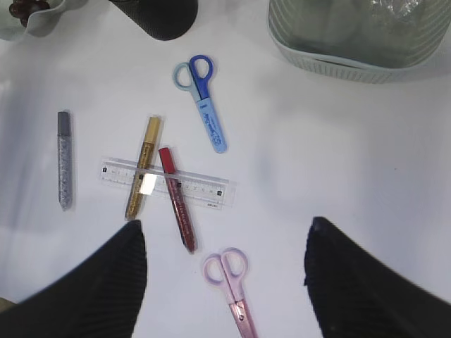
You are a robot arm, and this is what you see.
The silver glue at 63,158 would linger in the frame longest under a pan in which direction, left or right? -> left
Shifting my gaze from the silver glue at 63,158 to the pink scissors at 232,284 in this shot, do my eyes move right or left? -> right
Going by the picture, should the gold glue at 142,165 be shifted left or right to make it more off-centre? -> left
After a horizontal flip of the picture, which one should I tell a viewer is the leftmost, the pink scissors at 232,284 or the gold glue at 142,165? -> the pink scissors
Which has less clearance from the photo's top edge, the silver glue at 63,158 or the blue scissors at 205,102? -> the blue scissors
